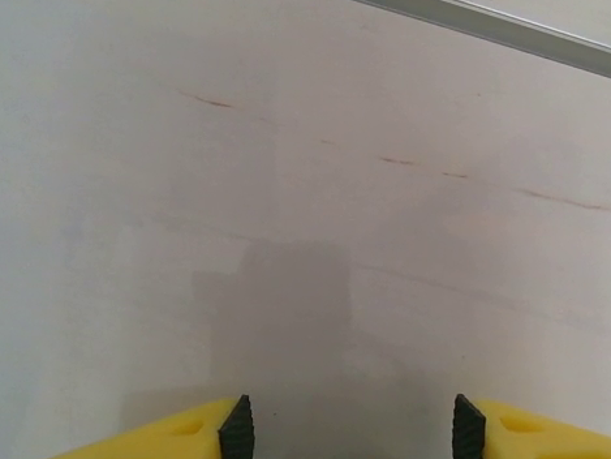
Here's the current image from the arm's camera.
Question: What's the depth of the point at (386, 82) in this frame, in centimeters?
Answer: 10.6 cm from the camera.

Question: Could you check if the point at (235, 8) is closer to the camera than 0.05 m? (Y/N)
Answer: N.

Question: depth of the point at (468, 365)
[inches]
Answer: 3.9 in, roughly.

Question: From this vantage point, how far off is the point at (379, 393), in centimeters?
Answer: The depth is 9.8 cm.

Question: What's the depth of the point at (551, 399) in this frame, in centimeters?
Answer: Its depth is about 10.0 cm.

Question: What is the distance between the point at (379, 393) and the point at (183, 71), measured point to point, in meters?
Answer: Roughly 0.074 m.

